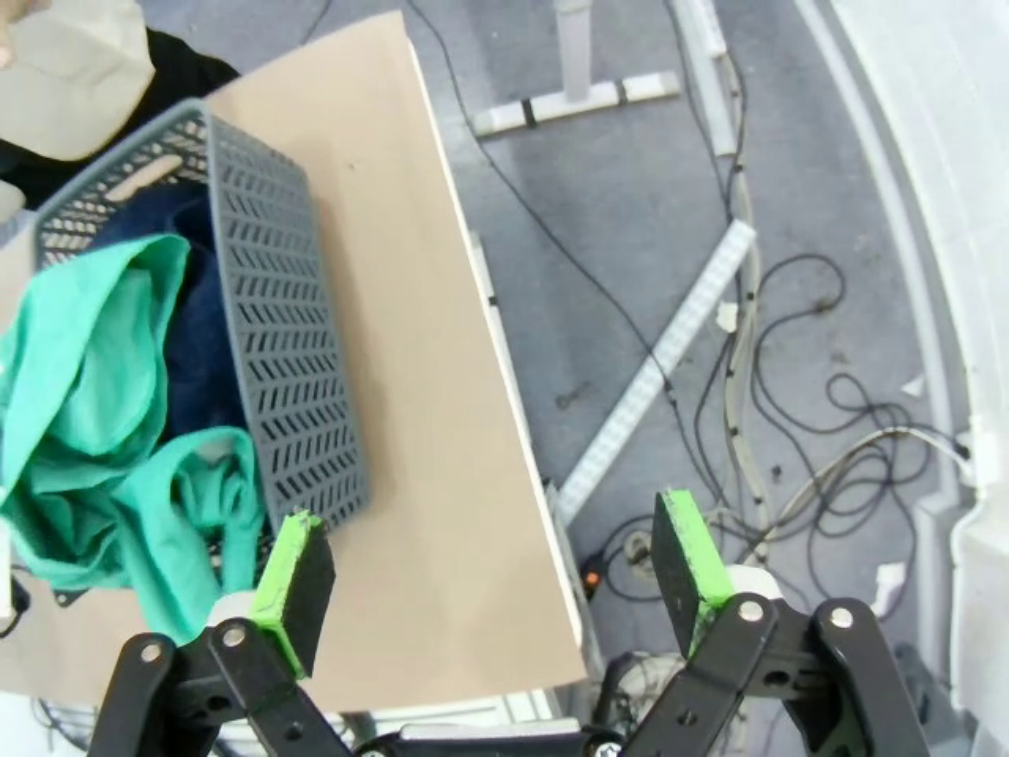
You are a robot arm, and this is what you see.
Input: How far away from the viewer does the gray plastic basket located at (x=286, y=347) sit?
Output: 34.6 centimetres
